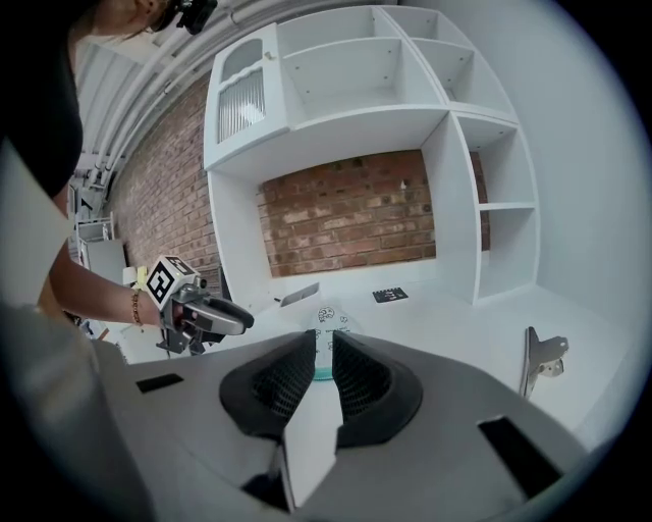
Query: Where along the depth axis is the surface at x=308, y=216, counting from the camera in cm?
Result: I'd say 66.4 centimetres.
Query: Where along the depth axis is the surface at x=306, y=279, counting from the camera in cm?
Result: I'd say 62.3 centimetres.
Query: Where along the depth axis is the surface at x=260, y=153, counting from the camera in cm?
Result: I'd say 38.3 centimetres.
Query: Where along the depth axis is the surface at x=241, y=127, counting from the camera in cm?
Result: I'd say 32.4 centimetres.
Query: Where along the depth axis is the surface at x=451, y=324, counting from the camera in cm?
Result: I'd say 27.5 centimetres.
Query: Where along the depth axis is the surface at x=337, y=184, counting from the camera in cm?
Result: I'd say 61.4 centimetres.
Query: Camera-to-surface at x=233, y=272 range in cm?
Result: 45.9 centimetres or so.
